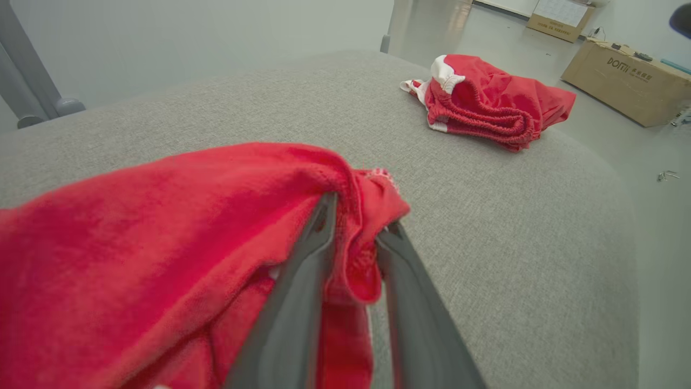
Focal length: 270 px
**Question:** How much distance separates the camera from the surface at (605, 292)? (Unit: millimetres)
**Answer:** 183 millimetres

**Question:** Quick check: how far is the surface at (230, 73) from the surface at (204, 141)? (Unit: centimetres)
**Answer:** 15.6 centimetres

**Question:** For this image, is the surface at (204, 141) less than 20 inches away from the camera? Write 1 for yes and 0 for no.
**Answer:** 1

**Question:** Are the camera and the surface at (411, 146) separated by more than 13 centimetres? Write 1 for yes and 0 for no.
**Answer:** 1

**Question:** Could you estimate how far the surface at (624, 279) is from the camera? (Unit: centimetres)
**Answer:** 19.7 centimetres

